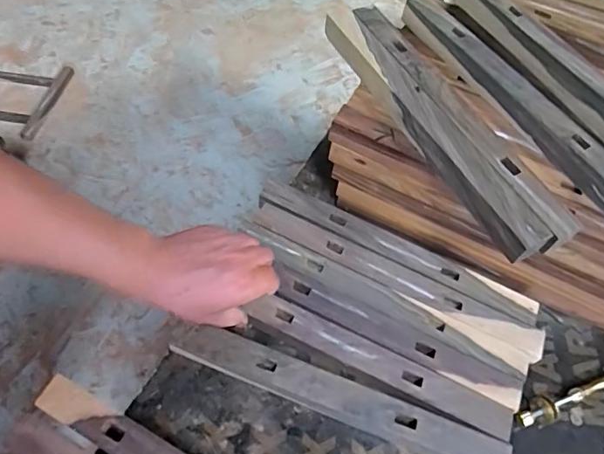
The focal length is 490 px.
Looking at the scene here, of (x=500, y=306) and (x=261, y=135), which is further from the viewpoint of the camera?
(x=261, y=135)

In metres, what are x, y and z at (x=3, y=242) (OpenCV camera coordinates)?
(-0.215, 0.010, 0.354)

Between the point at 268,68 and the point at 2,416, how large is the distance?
1327mm

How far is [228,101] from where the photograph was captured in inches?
66.13

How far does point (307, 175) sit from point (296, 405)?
275 mm

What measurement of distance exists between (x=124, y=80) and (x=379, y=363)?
1.525 m

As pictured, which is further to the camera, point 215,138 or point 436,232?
point 215,138

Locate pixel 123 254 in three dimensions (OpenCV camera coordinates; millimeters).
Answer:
(-147, 21, 408)

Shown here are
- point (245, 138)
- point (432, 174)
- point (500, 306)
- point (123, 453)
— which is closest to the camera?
point (123, 453)

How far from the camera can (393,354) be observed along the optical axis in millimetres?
505

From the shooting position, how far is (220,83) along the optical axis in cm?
173.9

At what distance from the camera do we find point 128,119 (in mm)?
1595

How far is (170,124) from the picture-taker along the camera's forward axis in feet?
5.319

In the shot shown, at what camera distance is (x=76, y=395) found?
0.459m

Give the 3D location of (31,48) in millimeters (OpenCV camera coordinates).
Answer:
(-1010, -669, 1760)

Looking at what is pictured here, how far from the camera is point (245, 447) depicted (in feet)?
1.570

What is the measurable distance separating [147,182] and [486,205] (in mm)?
1231

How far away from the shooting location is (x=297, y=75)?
5.888ft

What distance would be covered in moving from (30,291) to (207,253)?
104.5cm

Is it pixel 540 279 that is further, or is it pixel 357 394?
pixel 540 279

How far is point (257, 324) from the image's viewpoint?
51.7 cm

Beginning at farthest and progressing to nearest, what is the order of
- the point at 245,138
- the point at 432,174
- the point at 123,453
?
the point at 245,138 > the point at 432,174 > the point at 123,453

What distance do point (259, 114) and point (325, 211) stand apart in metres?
1.163
